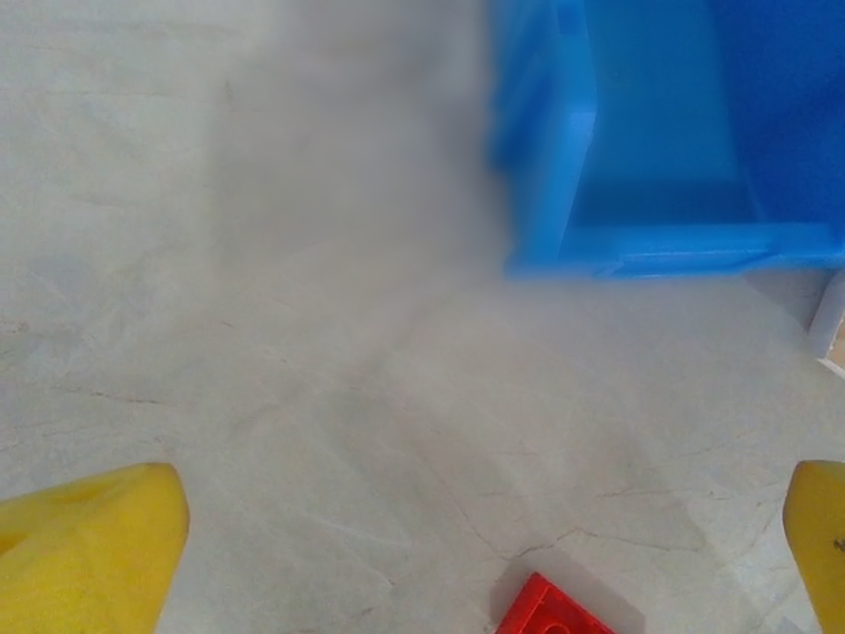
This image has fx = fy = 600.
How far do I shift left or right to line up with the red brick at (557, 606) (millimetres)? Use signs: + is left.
-30

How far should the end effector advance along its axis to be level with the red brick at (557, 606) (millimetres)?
85

